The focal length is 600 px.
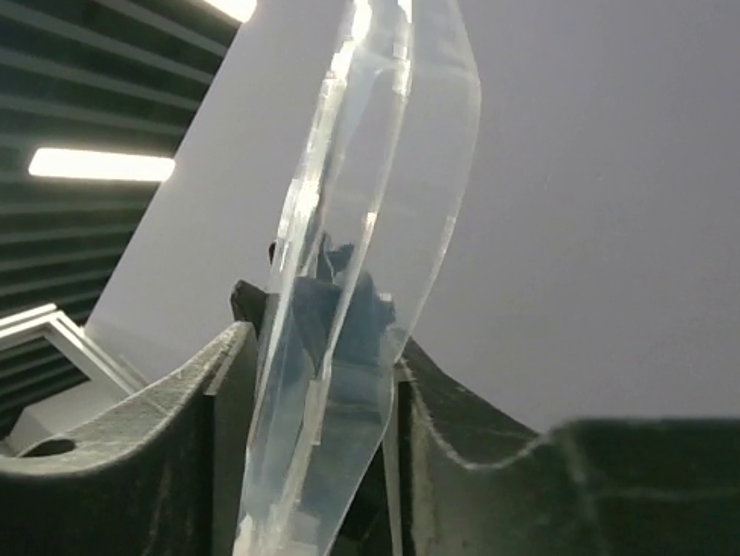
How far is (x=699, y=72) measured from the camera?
1.883 feet

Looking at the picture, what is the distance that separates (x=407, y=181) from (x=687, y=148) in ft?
1.925

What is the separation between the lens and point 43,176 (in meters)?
2.995

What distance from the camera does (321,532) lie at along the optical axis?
0.457ft

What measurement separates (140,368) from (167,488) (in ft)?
2.772

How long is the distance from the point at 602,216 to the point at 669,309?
11.6cm

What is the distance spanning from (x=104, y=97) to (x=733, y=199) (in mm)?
3100

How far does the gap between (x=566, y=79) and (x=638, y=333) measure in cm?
27.3

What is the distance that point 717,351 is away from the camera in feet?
2.019

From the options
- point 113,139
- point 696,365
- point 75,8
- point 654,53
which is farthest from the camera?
point 113,139

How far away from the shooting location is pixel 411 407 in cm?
9.5

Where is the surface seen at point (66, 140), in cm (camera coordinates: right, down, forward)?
(-159.0, -71.9, 302.2)

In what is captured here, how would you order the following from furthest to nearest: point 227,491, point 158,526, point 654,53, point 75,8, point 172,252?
1. point 75,8
2. point 172,252
3. point 654,53
4. point 227,491
5. point 158,526

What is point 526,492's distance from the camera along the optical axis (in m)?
0.045

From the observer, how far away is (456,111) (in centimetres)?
9.6

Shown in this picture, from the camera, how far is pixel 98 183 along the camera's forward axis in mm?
3308

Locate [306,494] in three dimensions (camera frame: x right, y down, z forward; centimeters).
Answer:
(-1.4, 4.8, 13.3)

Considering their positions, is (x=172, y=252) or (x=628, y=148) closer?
(x=628, y=148)

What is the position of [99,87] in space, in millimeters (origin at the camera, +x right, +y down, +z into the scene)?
(-1380, -973, 2947)

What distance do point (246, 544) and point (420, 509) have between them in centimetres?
7.8

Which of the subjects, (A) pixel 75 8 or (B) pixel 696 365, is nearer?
(B) pixel 696 365

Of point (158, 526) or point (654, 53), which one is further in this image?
point (654, 53)

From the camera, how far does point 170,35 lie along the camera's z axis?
309.2 centimetres
